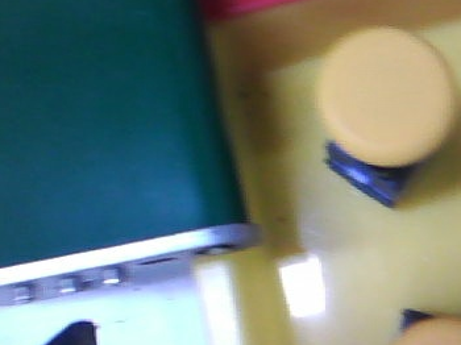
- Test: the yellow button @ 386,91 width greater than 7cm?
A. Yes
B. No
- B
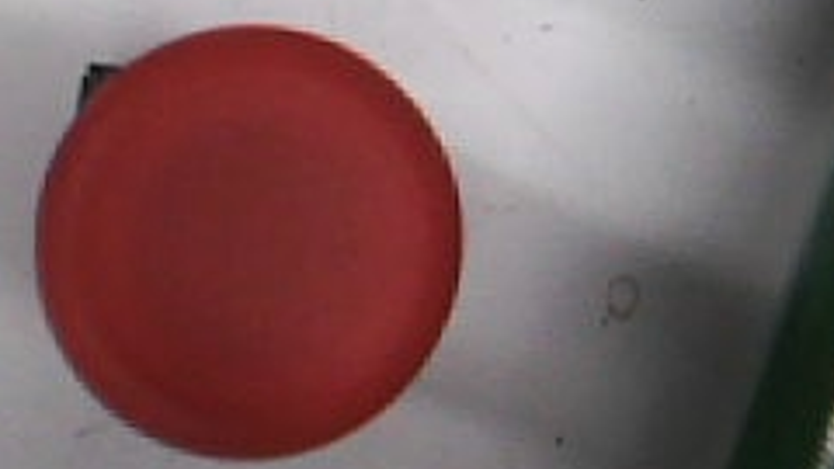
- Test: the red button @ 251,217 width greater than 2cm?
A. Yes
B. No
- A
